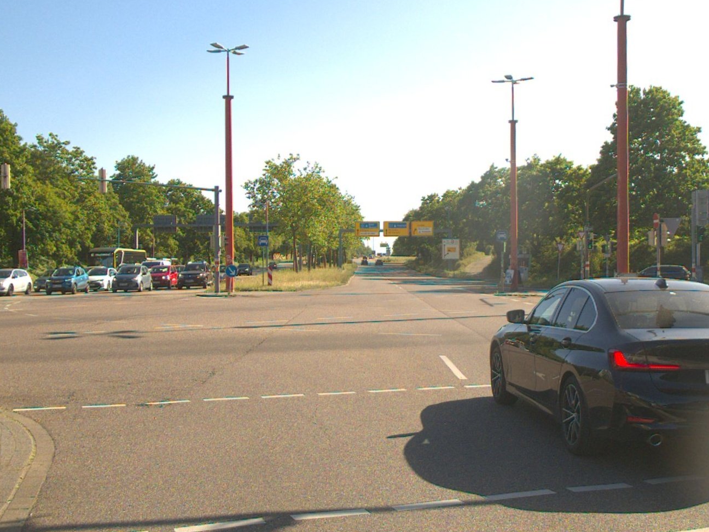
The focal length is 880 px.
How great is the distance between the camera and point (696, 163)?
221 ft

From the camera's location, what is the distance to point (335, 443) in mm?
7800

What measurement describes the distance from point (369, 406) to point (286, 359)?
4.85 m

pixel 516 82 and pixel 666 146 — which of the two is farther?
pixel 666 146

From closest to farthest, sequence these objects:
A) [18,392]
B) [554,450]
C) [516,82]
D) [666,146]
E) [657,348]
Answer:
[657,348] → [554,450] → [18,392] → [516,82] → [666,146]

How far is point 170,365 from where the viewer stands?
44.6 feet

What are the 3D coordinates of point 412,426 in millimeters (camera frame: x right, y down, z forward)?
(572, 1507, 8696)

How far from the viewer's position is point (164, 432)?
8477 mm

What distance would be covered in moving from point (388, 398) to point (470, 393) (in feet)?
3.84

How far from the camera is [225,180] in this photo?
4794 centimetres

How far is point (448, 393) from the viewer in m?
11.0

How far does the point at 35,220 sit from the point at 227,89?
111 ft

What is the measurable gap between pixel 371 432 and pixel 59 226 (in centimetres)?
7256

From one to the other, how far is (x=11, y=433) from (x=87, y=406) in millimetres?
1579

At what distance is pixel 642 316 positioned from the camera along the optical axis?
272 inches

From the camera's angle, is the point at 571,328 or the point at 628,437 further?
the point at 571,328

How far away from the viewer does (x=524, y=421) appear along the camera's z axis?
908 centimetres

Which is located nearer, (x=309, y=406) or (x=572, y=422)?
(x=572, y=422)

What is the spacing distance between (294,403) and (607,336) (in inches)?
166

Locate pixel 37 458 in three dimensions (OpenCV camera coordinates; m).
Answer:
(-2.61, 1.51, 7.31)

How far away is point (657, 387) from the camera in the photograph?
650 centimetres

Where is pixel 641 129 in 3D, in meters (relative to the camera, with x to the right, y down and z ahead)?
(21.22, -9.58, 64.93)

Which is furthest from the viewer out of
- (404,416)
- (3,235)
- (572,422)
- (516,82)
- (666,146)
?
(3,235)
